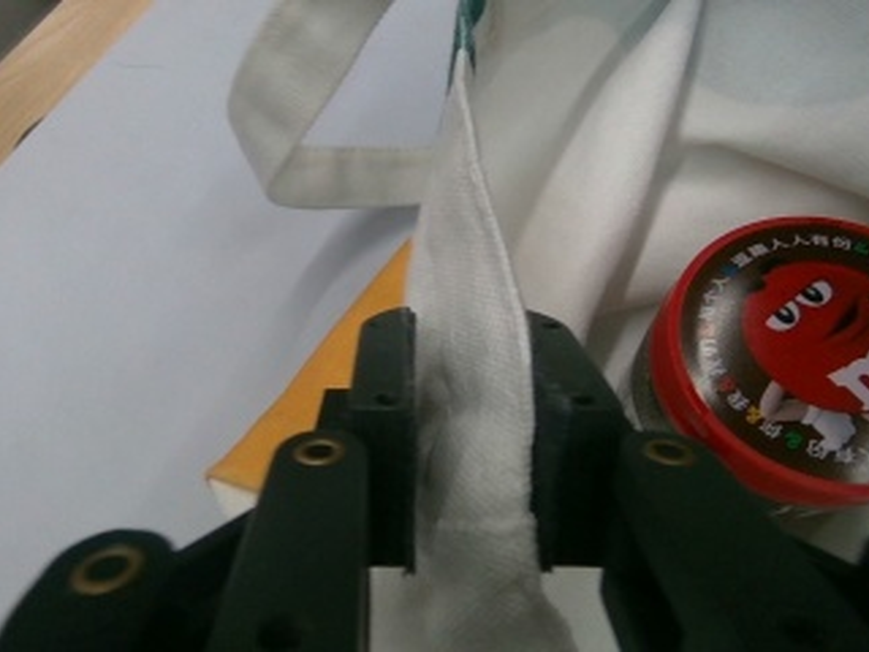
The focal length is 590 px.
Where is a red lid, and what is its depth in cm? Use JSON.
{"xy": [813, 338], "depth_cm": 12.3}
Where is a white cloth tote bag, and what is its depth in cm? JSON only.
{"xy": [661, 120], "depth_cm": 16.7}
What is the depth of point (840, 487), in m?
0.114
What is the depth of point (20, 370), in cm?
24.2
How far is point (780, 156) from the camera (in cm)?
17.7
